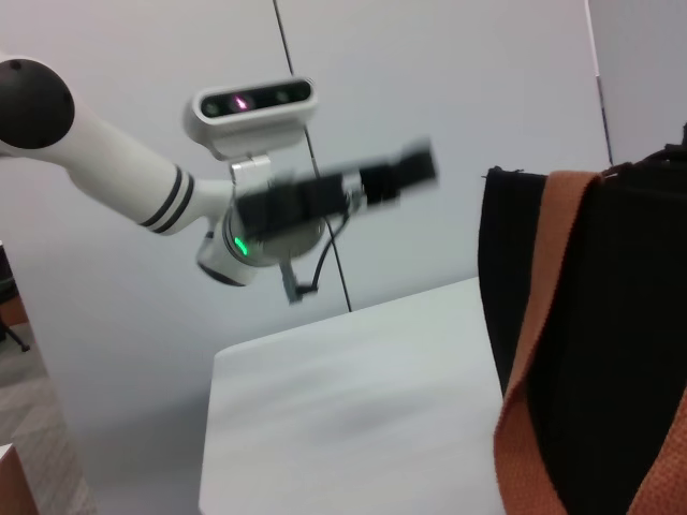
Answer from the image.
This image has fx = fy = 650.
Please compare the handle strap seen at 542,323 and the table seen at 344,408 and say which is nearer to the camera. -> the handle strap
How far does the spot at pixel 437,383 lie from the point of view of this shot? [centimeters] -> 58.6 centimeters
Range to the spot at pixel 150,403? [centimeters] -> 86.6 centimeters
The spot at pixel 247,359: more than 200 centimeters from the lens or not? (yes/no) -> no
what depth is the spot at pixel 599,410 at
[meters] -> 0.240 meters
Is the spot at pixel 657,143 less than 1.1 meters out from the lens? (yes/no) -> yes
